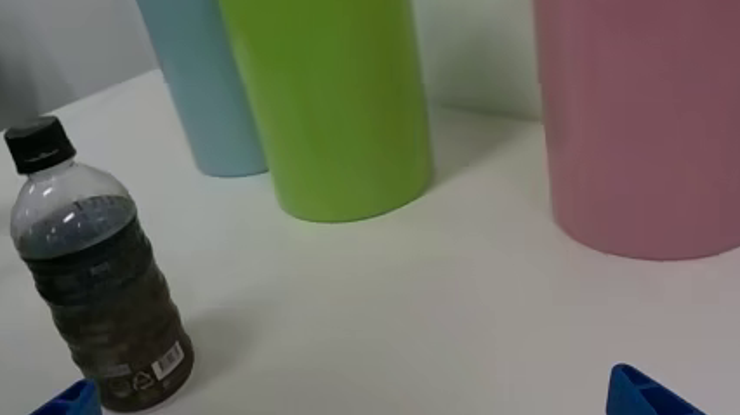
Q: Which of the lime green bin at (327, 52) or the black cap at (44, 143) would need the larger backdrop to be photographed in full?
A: the lime green bin
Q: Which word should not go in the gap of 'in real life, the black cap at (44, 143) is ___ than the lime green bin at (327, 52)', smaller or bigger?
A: bigger
